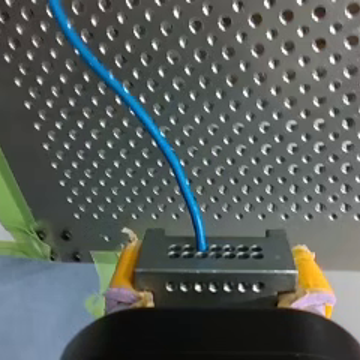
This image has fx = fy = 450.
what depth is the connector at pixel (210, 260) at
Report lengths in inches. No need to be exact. 4 inches.
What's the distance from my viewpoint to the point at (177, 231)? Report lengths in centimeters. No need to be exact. Approximately 43 centimeters.
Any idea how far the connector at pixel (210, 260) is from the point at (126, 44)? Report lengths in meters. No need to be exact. 0.25 meters or so.
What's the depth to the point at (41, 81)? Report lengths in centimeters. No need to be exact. 37 centimeters or so.
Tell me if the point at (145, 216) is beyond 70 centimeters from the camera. No
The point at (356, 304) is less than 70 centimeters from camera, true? Yes
